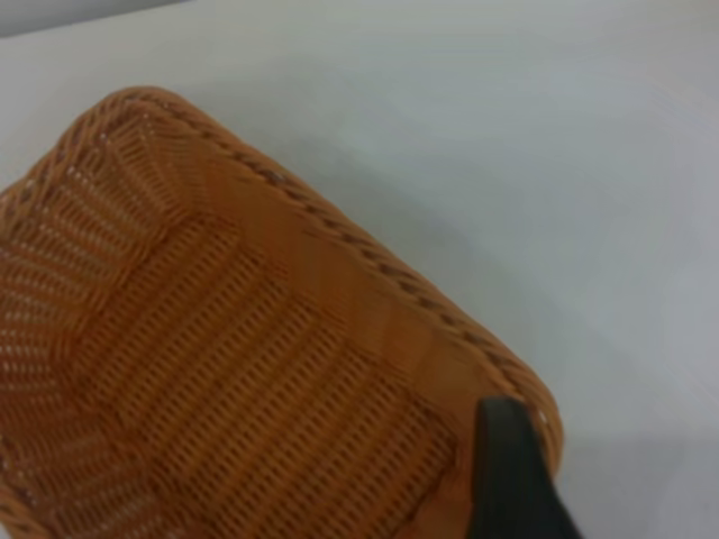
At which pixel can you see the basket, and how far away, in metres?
(225, 372), 0.391 metres

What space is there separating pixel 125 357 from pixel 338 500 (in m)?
0.153

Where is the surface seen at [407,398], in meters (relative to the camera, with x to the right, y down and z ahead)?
(0.029, 0.067, 0.368)

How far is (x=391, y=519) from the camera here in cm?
34.9

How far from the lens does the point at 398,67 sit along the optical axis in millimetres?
454

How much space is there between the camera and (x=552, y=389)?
14.41 inches

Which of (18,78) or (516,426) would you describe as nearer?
(516,426)

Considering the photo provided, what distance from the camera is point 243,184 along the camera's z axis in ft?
1.179

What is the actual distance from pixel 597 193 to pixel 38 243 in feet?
1.020

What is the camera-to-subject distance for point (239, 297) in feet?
1.326

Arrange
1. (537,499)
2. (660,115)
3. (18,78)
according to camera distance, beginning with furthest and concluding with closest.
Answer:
1. (18,78)
2. (660,115)
3. (537,499)

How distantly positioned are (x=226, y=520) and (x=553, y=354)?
0.196 meters

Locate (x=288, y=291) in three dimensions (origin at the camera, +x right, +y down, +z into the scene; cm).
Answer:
(-3.8, 1.0, 40.1)

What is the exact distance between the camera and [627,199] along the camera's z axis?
1.287 ft

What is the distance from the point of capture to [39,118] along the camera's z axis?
0.501 m

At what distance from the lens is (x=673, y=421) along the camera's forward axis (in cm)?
34.9

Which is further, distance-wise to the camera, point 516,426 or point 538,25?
point 538,25

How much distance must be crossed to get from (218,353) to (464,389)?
0.151m
